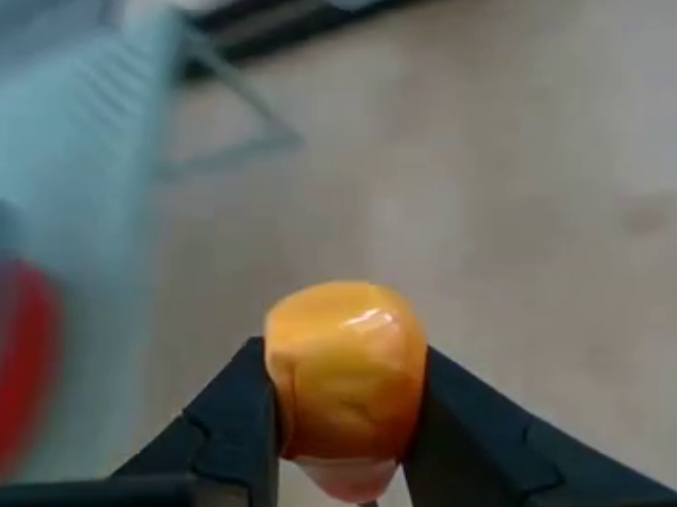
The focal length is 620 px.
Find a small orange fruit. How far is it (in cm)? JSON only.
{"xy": [347, 377], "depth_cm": 8.6}
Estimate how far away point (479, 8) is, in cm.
46.8
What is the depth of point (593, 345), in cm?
33.2
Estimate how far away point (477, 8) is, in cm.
46.8
